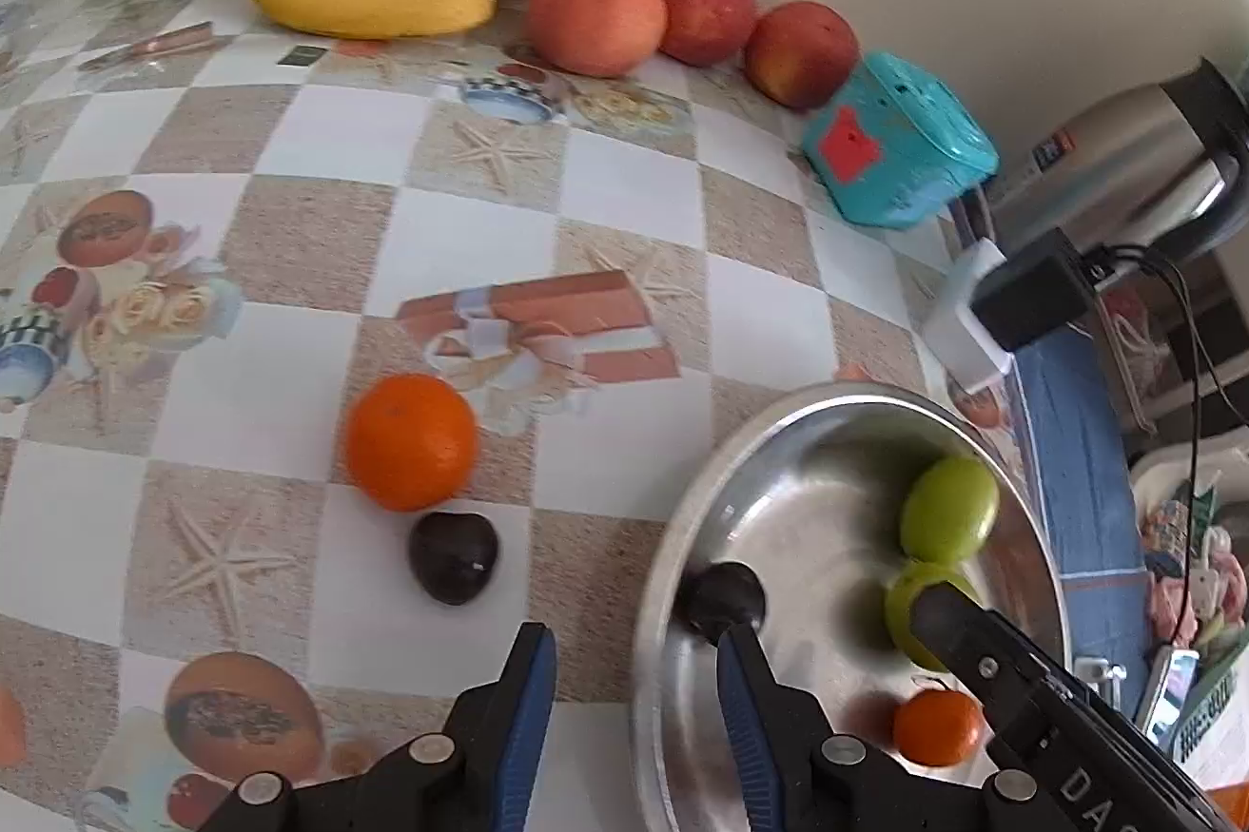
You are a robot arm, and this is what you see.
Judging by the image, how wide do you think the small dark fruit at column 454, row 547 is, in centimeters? Approximately 2.5 cm.
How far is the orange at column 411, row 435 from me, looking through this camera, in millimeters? Approximately 145 mm.
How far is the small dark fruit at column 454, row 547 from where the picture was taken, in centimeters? Approximately 15.5 cm.
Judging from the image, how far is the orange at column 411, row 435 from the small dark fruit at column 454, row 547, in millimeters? Approximately 33 mm.
